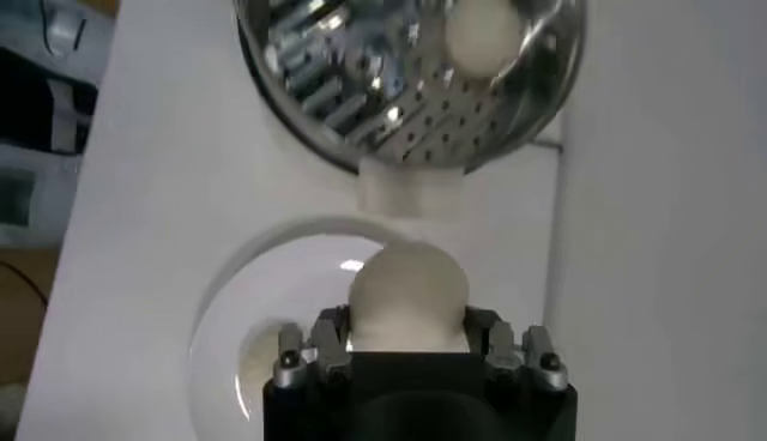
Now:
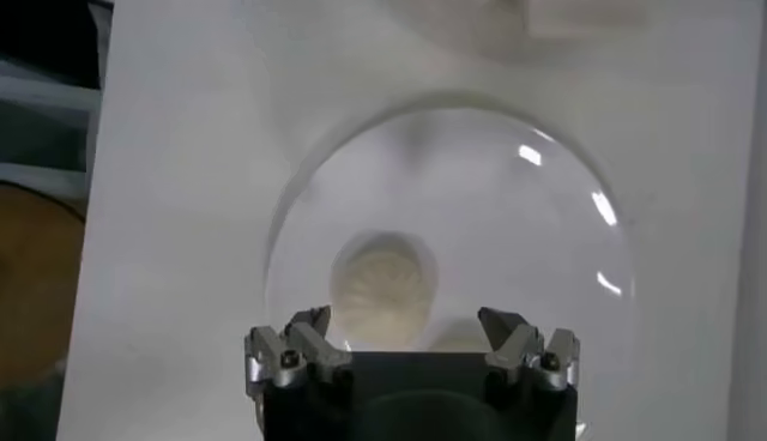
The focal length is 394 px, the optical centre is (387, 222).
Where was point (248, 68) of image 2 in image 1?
[185, 200]
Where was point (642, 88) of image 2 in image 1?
[471, 216]
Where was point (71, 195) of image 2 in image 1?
[8, 247]
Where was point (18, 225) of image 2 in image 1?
out of view
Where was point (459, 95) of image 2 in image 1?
[340, 221]
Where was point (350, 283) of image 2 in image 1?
[253, 358]
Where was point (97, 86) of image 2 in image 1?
[47, 151]
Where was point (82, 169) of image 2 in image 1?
[22, 224]
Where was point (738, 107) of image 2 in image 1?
[536, 230]
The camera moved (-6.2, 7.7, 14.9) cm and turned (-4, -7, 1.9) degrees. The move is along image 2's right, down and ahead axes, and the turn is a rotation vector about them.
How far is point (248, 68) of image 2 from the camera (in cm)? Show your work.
Match in image 1: (185, 200)
Lens distortion: small
With the camera's turn undone = (185, 200) rotated by (4, 7, -1.9) degrees = (241, 180)
Parallax in y = 180 − 68 = 112 px
Pixels from centre = 180 − 222 = -42 px
Depth = (focal length × move down − pixels from centre × move ahead) ÷ parallax = (394 × 7.7 − (-42) × 14.9) ÷ 112 = (3033.8 − (-625.8)) ÷ 112 = 3659.6 ÷ 112 = 32.7 cm
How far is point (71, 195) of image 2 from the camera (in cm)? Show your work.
Match in image 1: (8, 247)
Lens distortion: small
With the camera's turn undone = (8, 247) rotated by (4, 7, -1.9) degrees = (93, 229)
Parallax in y = 229 − 195 = 34 px
Pixels from centre = 229 − 222 = 7 px
Depth = (focal length × move down − pixels from centre × move ahead) ÷ parallax = (394 × 7.7 − 7 × 14.9) ÷ 34 = (3033.8 − 104.3) ÷ 34 = 2929.5 ÷ 34 = 86.2 cm
